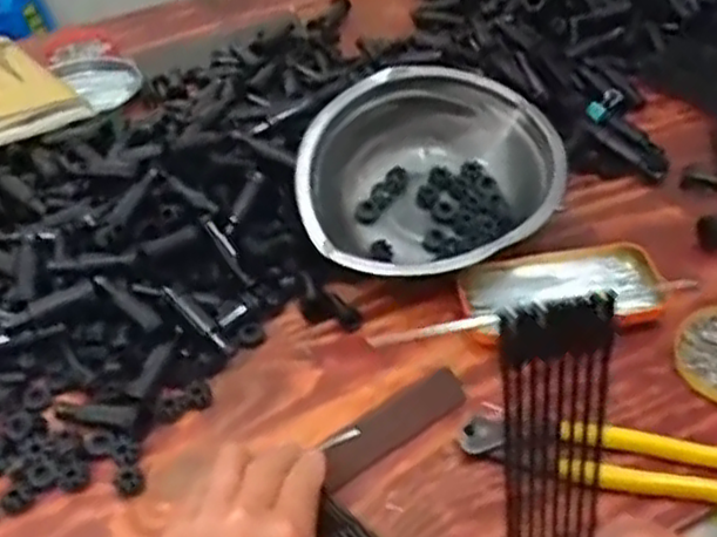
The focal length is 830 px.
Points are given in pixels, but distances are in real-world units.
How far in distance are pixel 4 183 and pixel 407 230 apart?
35.2 centimetres

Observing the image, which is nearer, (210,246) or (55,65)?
(210,246)

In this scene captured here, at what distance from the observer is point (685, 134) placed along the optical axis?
73.1 cm

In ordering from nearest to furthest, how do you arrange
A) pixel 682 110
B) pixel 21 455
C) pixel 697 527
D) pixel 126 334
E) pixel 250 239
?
pixel 697 527 < pixel 21 455 < pixel 126 334 < pixel 250 239 < pixel 682 110

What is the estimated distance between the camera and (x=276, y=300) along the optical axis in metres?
0.630

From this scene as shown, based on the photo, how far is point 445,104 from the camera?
705 mm

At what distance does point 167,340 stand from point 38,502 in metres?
0.132

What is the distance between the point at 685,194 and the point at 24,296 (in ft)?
1.798

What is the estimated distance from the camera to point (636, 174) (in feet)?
2.323

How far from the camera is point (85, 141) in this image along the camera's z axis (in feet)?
2.526

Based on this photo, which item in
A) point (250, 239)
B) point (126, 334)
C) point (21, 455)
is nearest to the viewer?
point (21, 455)

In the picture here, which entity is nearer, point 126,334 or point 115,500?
point 115,500

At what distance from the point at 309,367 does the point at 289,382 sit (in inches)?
0.74

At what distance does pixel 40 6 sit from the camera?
1754 mm

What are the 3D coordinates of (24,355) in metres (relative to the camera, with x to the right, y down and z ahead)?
(-0.242, 0.063, 0.608)

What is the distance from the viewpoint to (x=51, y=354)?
0.610 meters

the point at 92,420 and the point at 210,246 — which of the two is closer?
the point at 92,420

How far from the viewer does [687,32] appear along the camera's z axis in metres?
0.888

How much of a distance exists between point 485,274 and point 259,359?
17.7 cm

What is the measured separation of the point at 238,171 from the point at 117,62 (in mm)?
352

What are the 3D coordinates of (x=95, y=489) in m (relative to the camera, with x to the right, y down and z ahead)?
(-0.164, 0.138, 0.524)

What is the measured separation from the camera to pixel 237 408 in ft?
1.886

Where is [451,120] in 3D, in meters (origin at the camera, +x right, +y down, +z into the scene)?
(0.079, -0.127, 0.708)
